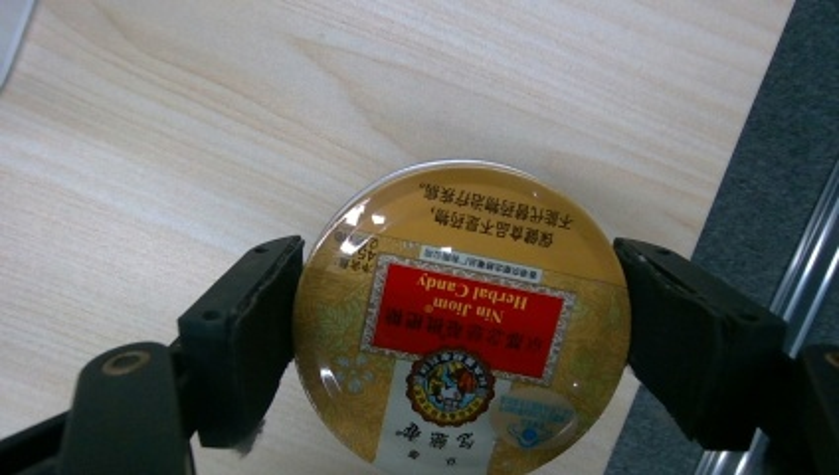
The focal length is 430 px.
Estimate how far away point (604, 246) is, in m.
0.080
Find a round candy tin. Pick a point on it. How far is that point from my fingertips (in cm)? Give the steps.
Where the fingertips would meet: at (452, 262), depth: about 11.2 cm
Round candy tin: at (462, 305), depth: about 7.9 cm
Forward = object depth - fingertip depth = 7.9 - 11.2 = -3.3 cm
Right of the fingertips: about -0.1 cm
Down from the fingertips: about 0.6 cm
Straight-line distance = sqrt(forward^2 + right^2 + down^2) = sqrt((-3.3)^2 + (-0.1)^2 + 0.6^2) = 3.4 cm
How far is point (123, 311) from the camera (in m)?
0.136
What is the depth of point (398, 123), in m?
0.135
